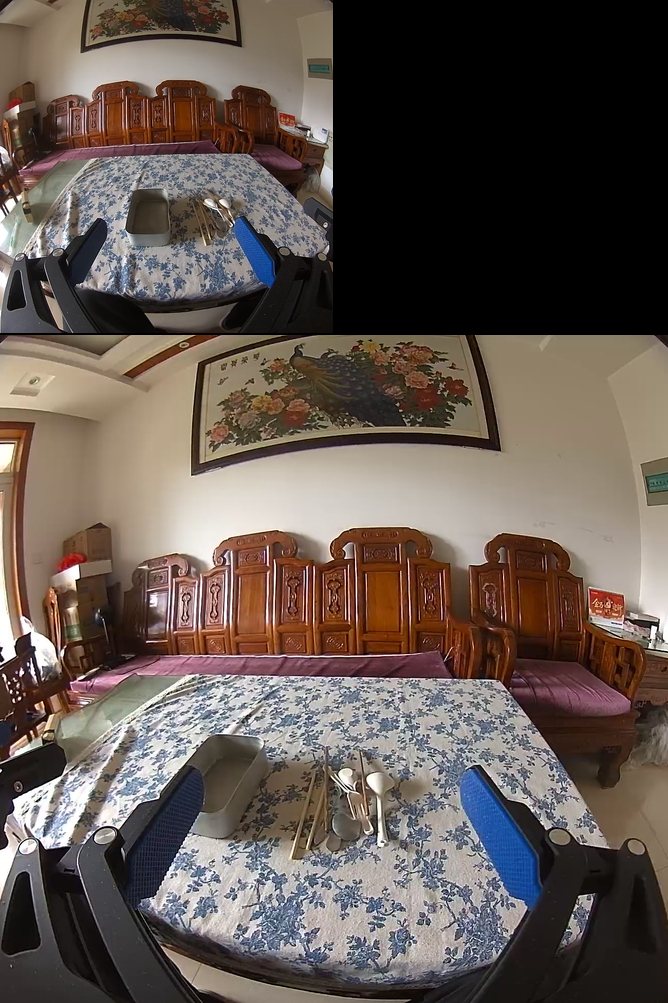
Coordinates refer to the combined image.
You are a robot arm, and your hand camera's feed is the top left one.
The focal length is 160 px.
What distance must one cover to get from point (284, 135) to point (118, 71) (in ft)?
6.402

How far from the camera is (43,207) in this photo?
20.55 inches

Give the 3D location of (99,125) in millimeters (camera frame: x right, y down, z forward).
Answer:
(-731, -453, 1569)

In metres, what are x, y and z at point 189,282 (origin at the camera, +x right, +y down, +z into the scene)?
(0.052, 0.268, 0.291)

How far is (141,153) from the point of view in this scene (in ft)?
4.351

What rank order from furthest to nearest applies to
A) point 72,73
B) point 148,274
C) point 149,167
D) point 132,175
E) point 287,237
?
point 72,73 → point 149,167 → point 132,175 → point 287,237 → point 148,274

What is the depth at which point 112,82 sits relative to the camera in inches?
58.20

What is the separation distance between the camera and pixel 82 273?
2.64 inches

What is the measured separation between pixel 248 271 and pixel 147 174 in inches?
23.70

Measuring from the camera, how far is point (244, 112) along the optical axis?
1.511 meters

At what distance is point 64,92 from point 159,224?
1.928m

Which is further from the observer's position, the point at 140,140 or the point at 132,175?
the point at 140,140

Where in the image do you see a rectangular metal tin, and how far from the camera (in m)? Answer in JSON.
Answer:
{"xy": [149, 218], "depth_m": 0.496}

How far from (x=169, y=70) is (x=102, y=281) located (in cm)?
173.8

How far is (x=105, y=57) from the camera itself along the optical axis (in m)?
1.346

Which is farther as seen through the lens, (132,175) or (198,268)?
(132,175)

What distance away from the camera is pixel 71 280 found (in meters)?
0.055

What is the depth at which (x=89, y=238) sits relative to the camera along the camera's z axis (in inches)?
3.31
